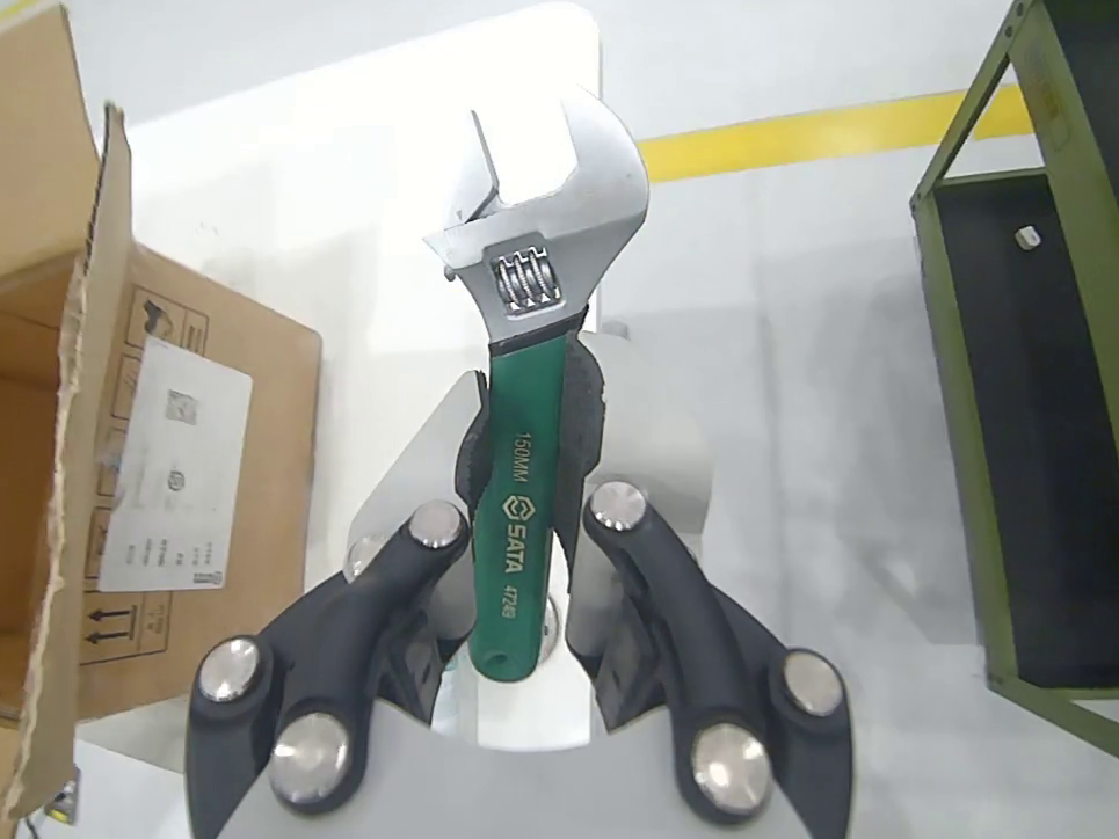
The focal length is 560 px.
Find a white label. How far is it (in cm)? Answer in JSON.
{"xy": [187, 430], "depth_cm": 30.6}
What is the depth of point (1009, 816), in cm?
66.5
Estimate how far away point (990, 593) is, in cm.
62.8
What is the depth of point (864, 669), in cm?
76.5
